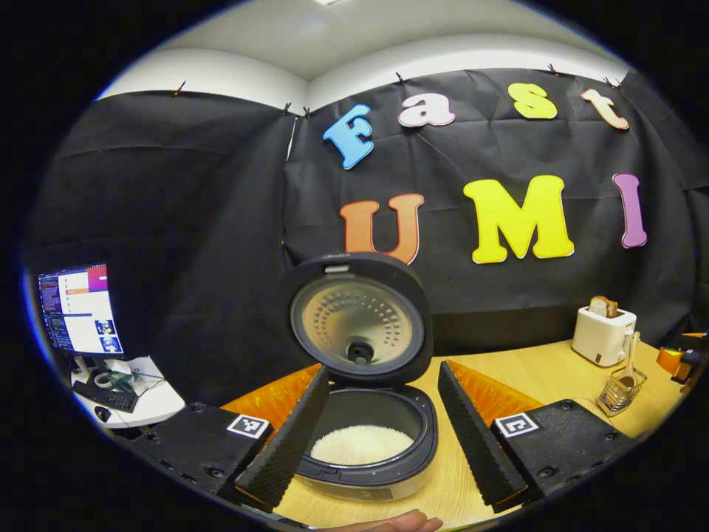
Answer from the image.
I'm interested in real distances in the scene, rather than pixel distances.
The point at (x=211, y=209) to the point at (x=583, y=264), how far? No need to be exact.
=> 132 cm
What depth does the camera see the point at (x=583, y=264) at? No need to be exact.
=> 45 cm
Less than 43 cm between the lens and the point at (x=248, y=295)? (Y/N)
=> N
